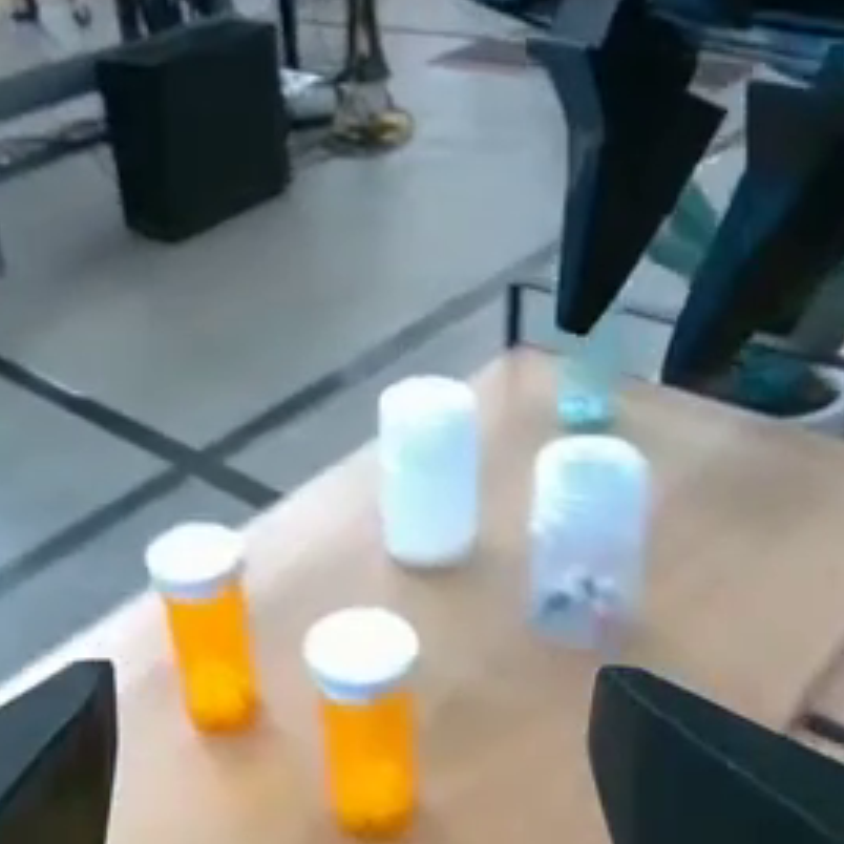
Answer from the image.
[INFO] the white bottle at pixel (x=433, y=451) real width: 3.3 centimeters.
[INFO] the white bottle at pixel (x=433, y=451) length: 6.5 centimeters.
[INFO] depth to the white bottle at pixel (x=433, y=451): 33.9 centimeters.
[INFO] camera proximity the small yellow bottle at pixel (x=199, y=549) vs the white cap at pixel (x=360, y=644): The white cap.
